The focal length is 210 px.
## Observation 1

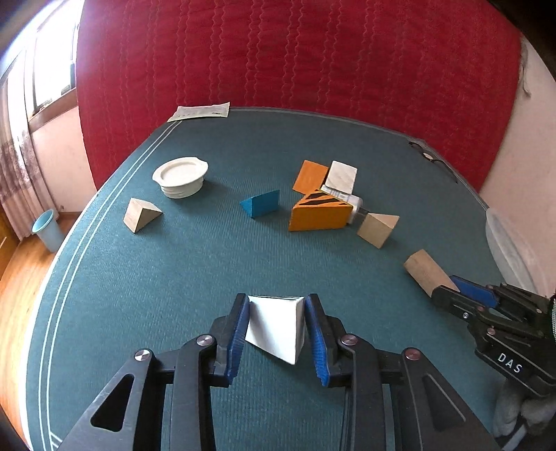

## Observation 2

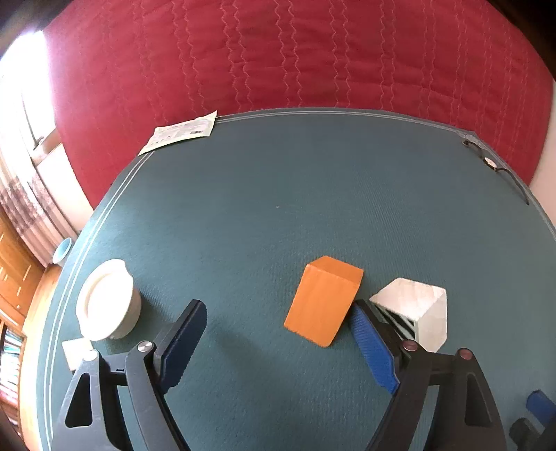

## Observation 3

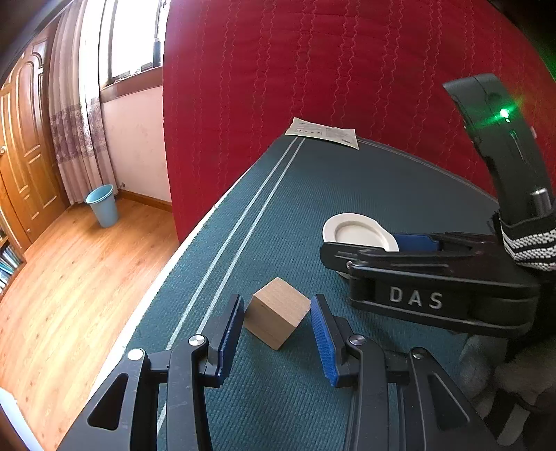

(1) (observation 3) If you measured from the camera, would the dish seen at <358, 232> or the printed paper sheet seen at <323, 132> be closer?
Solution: The dish
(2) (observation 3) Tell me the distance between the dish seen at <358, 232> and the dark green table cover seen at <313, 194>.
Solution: 3.4 inches
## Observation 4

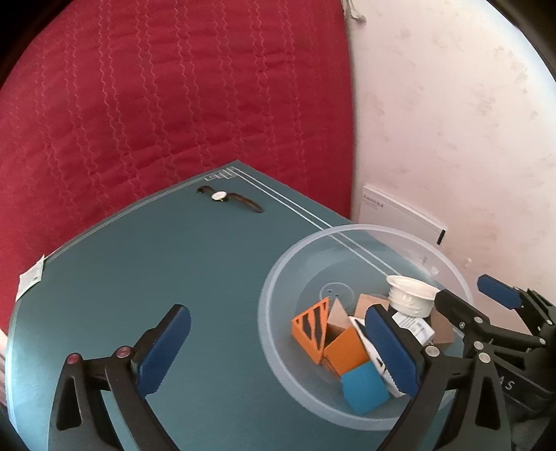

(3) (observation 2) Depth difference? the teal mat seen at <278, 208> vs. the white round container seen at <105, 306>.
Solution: 2.7 inches
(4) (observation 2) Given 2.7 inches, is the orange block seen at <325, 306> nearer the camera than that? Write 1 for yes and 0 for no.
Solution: 0
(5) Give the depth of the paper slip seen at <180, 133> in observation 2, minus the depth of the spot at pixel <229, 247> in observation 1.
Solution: 5.3 inches
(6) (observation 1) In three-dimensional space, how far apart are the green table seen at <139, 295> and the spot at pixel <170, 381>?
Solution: 4.0 inches
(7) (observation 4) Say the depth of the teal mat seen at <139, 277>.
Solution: 10.2 inches
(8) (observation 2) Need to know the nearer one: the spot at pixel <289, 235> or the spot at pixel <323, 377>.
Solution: The spot at pixel <323, 377>
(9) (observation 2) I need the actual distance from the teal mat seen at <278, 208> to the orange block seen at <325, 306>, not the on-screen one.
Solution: 3.9 inches
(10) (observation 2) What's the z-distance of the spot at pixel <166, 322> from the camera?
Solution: 4.8 inches
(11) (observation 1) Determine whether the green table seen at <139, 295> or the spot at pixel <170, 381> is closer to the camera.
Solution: The spot at pixel <170, 381>
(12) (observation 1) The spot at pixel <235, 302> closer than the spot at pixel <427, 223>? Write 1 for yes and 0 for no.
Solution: 1
